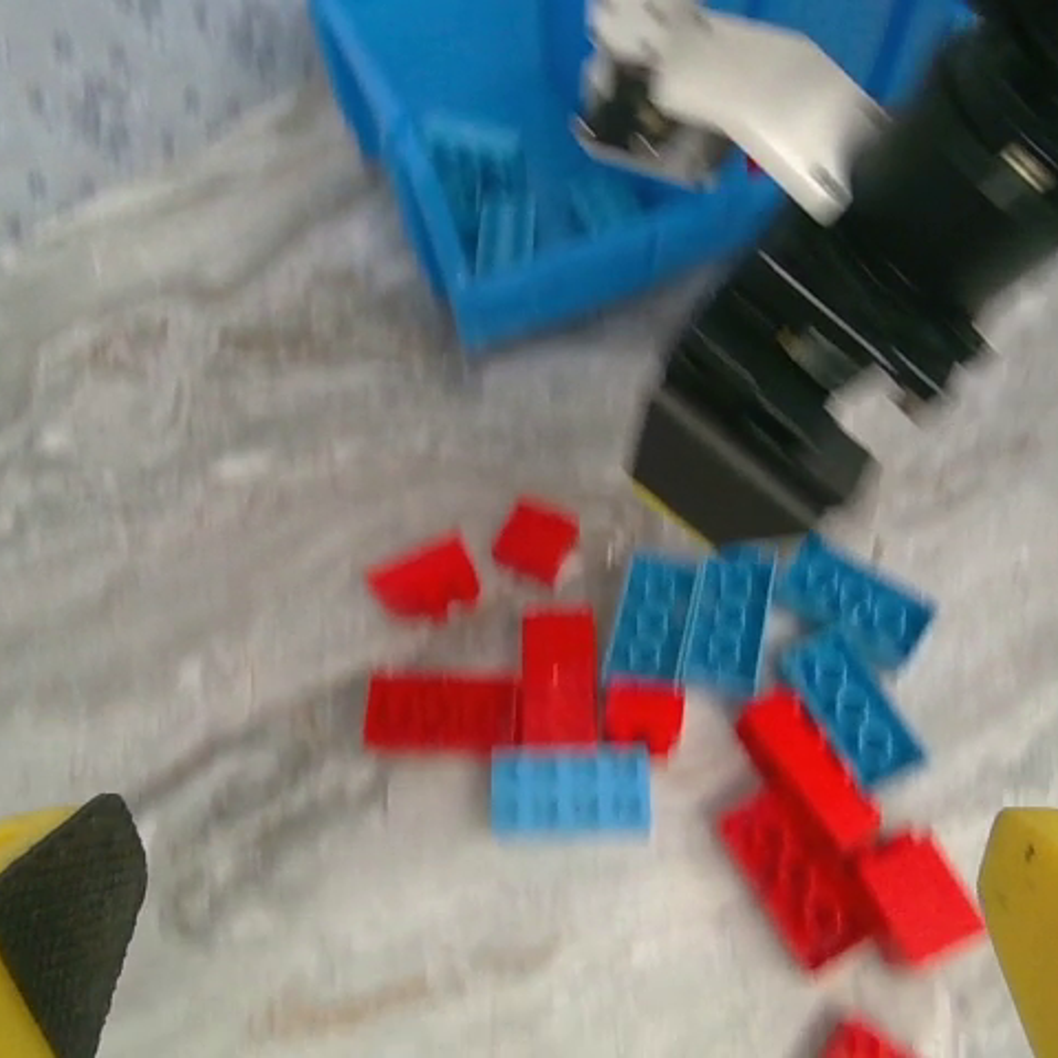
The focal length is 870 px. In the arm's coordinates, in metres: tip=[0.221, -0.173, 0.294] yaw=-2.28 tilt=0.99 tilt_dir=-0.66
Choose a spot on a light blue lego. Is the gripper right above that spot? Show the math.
Light blue lego: pixel (832, 594)
Where the gripper would land: (605, 994)
Offset right in the picture ≈ 0.105 m
Offset up in the picture ≈ 0.155 m
Picture right, in the arm's axes = (cos(yaw), sin(yaw)) = (cos(-2.28), sin(-2.28)) = (-0.651, -0.759)
Picture up, in the arm's axes = (-sin(yaw), cos(yaw)) = (0.759, -0.651)
Move = offset right × picture right + offset up × picture up = 0.105 × (-0.651, -0.759) + 0.155 × (0.759, -0.651) = (0.049, -0.181) m
Goal = tip + move = (0.221, -0.173) + (0.049, -0.181) = (0.270, -0.354) m
Length of the move = √(0.049² + (-0.181)²) = 0.188 m
Lined up (within 0.02 m)? 0.188 ≥ 0.02, so no
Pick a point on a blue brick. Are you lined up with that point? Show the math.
Blue brick: pixel (823, 666)
Where the gripper would land: (605, 994)
Offset right in the picture ≈ 0.096 m
Offset up in the picture ≈ 0.121 m
Picture right, in the arm's axes = (cos(yaw), sin(yaw)) = (cos(-2.28), sin(-2.28)) = (-0.651, -0.759)
Picture up, in the arm's axes = (-sin(yaw), cos(yaw)) = (0.759, -0.651)
Move = offset right × picture right + offset up × picture up = 0.096 × (-0.651, -0.759) + 0.121 × (0.759, -0.651) = (0.029, -0.152) m
Goal = tip + move = (0.221, -0.173) + (0.029, -0.152) = (0.250, -0.325) m
Length of the move = √(0.029² + (-0.152)²) = 0.155 m
Lined up (within 0.02 m)? 0.155 ≥ 0.02, so no
